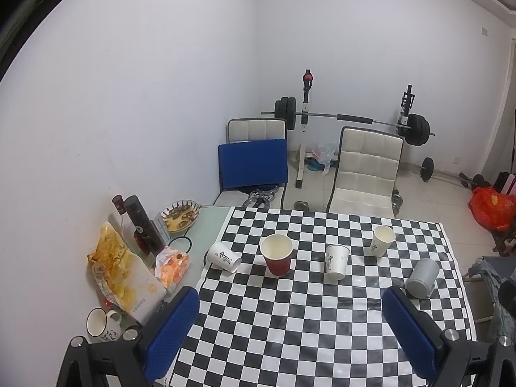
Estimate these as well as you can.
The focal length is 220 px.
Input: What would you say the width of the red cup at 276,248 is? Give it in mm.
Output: 83 mm
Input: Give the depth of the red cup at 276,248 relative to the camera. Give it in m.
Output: 0.61 m
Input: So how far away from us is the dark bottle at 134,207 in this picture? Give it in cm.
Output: 52 cm
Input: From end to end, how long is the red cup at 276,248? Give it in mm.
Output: 121 mm
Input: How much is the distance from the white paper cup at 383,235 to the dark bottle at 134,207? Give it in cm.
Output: 76 cm
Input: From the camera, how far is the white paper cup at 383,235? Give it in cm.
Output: 66 cm
